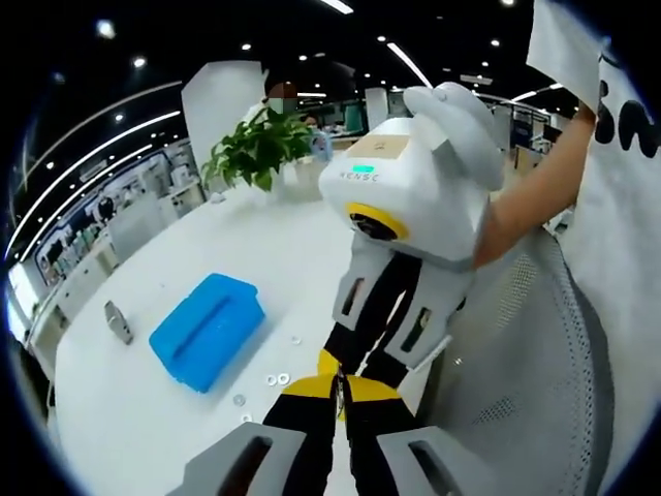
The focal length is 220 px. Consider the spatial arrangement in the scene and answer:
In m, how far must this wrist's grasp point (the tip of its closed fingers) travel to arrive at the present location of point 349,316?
0.036

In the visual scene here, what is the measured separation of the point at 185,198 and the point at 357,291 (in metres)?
3.909

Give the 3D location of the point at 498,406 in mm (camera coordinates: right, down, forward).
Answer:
(168, 149, 154)

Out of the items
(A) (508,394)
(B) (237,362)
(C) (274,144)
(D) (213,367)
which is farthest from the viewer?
(C) (274,144)

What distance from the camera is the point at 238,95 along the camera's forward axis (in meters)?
1.954

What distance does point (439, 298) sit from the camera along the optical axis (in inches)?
4.25

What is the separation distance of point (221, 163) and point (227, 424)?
0.694 meters

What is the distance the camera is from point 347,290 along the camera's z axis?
0.145 metres

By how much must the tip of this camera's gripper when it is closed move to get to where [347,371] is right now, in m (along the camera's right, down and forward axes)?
(0.000, 0.011, 0.020)

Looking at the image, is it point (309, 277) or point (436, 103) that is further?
point (309, 277)

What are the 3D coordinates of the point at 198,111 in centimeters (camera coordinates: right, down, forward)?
(-210.6, -230.3, 202.5)

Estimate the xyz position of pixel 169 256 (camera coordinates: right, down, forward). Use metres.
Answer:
(-0.546, -0.037, 0.529)

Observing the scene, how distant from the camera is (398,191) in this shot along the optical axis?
0.066 m

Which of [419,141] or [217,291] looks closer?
[419,141]

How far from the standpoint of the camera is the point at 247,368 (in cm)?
23.9

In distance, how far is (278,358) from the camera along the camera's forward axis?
251 millimetres

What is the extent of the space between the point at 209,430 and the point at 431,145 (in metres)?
0.319

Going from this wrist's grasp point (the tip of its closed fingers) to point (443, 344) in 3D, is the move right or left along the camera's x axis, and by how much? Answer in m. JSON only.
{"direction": "right", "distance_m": 0.051}

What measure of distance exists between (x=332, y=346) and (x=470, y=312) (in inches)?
8.52

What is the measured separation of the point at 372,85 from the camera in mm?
4168

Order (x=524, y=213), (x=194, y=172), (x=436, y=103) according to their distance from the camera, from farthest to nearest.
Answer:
(x=194, y=172), (x=524, y=213), (x=436, y=103)

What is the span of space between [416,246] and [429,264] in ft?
0.089

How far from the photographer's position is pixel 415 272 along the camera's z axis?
13.0cm

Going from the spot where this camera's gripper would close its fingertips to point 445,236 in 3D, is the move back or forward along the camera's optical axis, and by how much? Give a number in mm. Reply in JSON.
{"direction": "back", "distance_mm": 39}

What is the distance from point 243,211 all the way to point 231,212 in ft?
0.203

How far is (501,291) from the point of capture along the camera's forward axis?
0.233m

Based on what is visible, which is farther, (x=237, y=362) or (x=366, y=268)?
(x=237, y=362)
